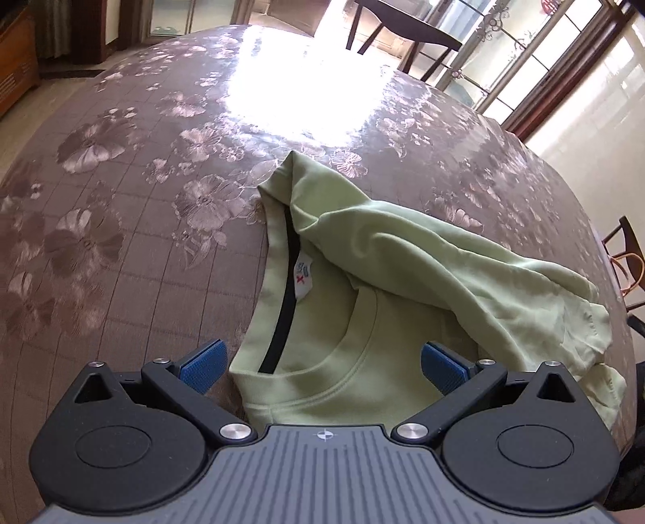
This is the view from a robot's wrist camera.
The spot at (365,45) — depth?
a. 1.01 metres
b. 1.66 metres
a
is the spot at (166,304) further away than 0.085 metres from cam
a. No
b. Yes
b
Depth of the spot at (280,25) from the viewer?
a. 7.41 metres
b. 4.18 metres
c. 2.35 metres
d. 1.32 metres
c
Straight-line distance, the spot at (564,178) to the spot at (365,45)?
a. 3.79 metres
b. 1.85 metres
b
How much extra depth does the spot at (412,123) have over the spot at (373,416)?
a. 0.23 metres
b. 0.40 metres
a
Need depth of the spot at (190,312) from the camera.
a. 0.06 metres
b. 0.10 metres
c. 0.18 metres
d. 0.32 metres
c
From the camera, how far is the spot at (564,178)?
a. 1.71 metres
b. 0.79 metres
a
